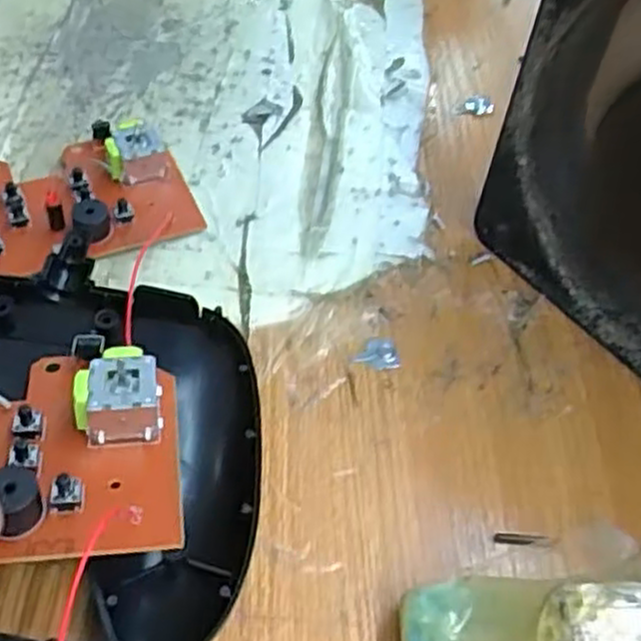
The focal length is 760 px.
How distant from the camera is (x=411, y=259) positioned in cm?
25.0

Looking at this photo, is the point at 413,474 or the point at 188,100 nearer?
the point at 413,474

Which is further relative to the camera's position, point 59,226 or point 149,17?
point 149,17

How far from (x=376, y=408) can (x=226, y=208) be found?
0.290 feet

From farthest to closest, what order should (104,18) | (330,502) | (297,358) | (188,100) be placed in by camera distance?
(104,18) → (188,100) → (297,358) → (330,502)

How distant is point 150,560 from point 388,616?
5.7 centimetres

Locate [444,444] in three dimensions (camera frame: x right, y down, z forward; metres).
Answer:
(0.033, 0.033, 0.214)

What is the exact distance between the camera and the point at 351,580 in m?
0.189

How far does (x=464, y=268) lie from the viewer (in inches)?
9.90

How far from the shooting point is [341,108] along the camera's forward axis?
0.295 metres

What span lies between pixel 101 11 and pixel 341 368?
21.1 cm

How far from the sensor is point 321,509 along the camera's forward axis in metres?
0.199

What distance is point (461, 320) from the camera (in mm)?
239

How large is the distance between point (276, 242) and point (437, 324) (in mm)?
58

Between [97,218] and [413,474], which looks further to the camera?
[97,218]

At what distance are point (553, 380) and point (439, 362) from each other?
32 millimetres

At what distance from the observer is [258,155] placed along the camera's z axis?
27.6 cm

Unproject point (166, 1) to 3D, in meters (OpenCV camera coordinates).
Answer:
(-0.070, -0.146, 0.333)

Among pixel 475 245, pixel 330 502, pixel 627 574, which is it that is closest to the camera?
pixel 627 574

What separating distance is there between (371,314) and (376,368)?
20 millimetres

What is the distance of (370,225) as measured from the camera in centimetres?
25.7

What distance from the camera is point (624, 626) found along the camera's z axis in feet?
0.485

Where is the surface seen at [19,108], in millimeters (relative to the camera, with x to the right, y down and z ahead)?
(-117, -83, 282)
